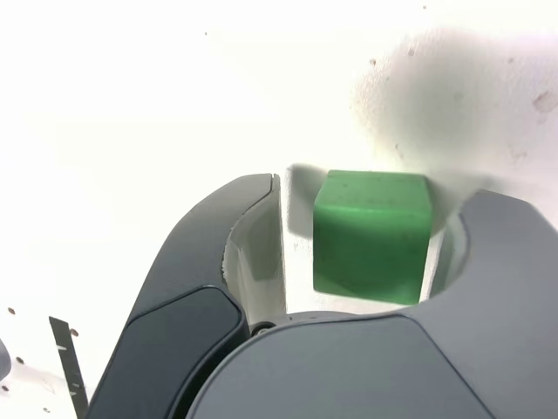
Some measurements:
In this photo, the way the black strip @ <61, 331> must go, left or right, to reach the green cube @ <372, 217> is right.
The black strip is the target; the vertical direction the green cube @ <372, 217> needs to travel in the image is down.
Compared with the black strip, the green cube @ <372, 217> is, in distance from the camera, closer.
